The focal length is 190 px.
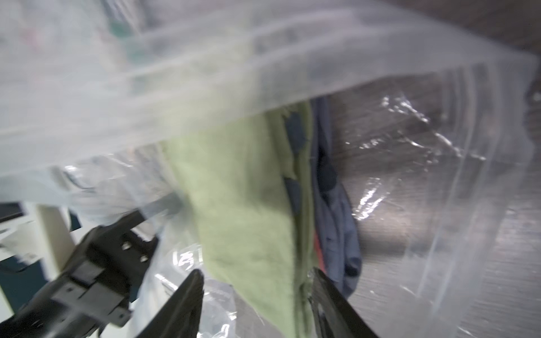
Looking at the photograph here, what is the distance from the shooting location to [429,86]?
90 millimetres

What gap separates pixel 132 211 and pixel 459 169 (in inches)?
9.37

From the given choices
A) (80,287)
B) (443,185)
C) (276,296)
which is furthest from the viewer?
(80,287)

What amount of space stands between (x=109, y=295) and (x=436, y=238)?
9.46 inches

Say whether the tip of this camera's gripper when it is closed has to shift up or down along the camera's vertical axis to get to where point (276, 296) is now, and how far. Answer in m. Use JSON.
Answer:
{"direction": "down", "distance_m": 0.025}

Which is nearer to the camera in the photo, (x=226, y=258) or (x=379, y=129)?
(x=379, y=129)

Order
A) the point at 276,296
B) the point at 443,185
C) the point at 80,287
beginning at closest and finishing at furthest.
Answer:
1. the point at 443,185
2. the point at 276,296
3. the point at 80,287

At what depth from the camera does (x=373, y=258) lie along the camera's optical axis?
0.136 meters

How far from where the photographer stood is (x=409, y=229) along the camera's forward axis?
115 mm

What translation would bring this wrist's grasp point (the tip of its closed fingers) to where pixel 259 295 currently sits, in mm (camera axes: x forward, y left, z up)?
(35, 4, -30)

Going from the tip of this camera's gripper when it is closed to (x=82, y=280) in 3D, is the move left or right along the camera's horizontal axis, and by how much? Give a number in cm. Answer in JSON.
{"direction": "left", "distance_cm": 14.8}

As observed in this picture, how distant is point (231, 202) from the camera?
127mm

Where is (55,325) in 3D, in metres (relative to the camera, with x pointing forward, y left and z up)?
(0.156, 0.172, -0.120)

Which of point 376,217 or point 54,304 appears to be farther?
point 54,304

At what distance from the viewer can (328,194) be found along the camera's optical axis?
12.3 cm

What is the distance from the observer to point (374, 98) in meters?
0.106

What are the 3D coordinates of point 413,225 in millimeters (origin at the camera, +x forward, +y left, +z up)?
(113, -89, -31)

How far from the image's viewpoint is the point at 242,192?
120mm

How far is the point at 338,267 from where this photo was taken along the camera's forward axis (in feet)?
0.413

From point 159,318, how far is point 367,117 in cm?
13.3

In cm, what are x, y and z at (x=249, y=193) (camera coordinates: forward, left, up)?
(11.8, 0.9, -1.4)

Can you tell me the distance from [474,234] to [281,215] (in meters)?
0.099

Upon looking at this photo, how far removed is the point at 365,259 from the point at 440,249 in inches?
1.80

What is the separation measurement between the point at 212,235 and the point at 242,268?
3.3 cm

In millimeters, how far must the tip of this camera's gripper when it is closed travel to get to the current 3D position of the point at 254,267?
38

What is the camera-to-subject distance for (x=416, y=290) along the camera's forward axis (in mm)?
124

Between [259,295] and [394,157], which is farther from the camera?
[259,295]
